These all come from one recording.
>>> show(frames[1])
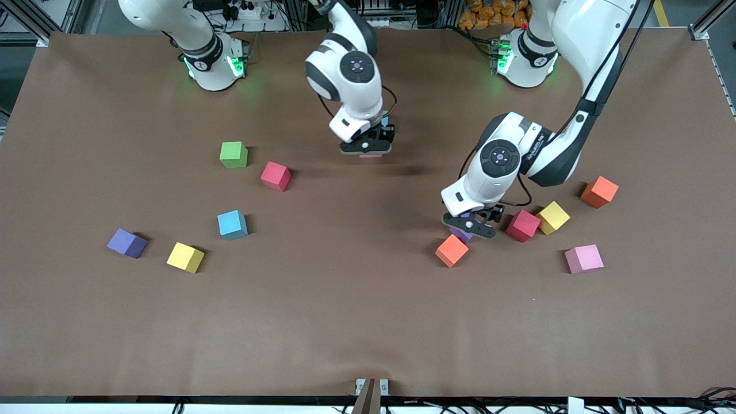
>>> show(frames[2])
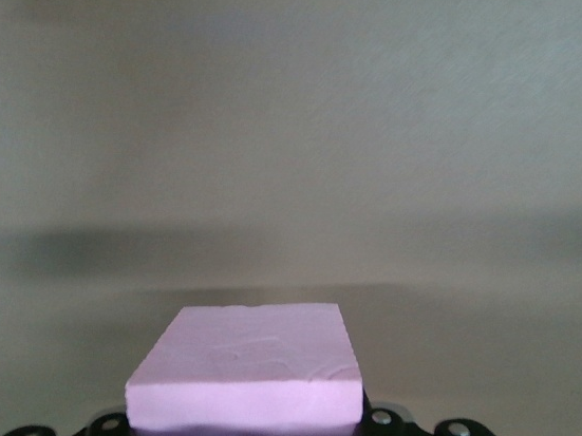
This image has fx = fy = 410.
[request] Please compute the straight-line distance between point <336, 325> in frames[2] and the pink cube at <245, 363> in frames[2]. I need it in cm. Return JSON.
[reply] {"value_cm": 4.1}
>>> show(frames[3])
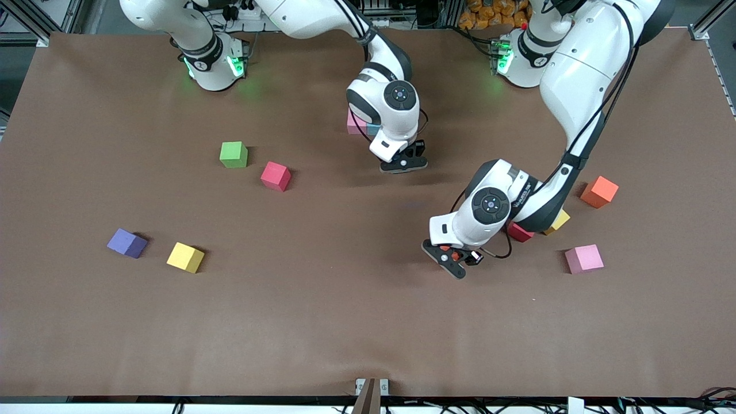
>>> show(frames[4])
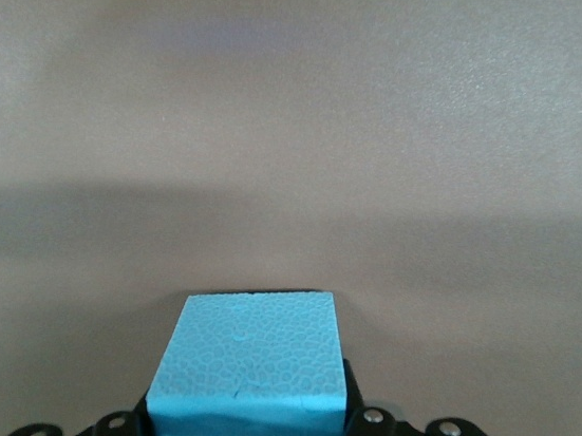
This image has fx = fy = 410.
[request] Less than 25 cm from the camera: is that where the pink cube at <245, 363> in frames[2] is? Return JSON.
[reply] {"value": true}
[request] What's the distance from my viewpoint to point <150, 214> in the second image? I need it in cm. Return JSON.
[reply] {"value_cm": 24.5}
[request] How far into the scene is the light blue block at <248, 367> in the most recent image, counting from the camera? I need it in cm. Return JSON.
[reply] {"value_cm": 12.4}
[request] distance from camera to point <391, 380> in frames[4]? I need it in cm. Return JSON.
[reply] {"value_cm": 18.1}
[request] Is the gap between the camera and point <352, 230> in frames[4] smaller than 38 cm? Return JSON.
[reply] {"value": true}
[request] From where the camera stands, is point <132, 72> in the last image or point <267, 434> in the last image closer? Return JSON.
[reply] {"value": "point <267, 434> in the last image"}
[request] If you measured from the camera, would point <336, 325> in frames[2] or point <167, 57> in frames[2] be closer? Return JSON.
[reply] {"value": "point <336, 325> in frames[2]"}
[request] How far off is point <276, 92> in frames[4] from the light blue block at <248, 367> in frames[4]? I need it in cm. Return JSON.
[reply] {"value_cm": 10.4}
